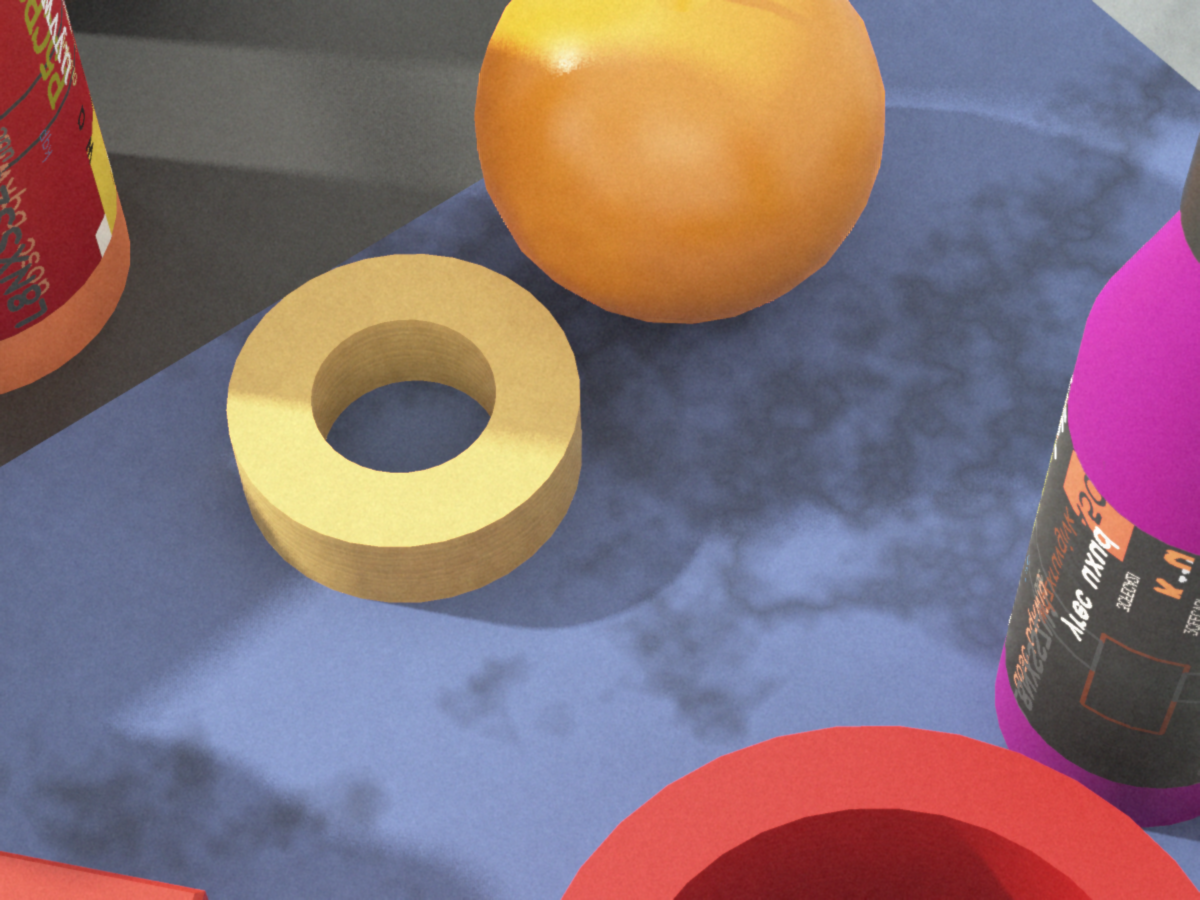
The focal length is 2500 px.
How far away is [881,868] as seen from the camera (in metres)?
0.374

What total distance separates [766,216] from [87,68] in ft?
0.516

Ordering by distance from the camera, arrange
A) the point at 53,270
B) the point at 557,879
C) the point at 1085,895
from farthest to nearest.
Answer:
the point at 53,270 > the point at 557,879 > the point at 1085,895

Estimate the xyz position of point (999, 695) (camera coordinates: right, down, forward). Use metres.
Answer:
(0.066, 0.041, 0.414)

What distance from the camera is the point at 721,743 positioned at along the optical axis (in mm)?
415

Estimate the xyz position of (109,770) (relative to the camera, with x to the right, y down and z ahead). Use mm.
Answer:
(-81, 53, 414)

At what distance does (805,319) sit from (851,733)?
119 millimetres

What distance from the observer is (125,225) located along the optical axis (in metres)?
0.471

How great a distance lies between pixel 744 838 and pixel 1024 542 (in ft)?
0.344

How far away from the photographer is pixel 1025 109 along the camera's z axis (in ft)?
1.603

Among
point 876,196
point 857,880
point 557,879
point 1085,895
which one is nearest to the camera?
point 1085,895

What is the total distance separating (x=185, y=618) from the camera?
1.410 ft

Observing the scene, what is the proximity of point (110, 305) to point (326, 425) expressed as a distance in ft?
0.164

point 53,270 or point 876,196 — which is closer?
point 53,270

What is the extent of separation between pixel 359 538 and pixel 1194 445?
0.497 ft

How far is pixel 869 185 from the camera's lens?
43.6 cm

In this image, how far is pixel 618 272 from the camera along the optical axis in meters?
0.426

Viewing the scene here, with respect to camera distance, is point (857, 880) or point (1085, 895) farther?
point (857, 880)

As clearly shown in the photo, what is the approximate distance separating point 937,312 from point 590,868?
0.502 ft

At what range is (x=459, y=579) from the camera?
0.427m

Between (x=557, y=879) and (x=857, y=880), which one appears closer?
(x=857, y=880)

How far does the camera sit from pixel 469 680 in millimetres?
423

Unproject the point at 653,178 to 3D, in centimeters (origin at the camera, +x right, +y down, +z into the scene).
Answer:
(0.9, -4.5, 41.2)
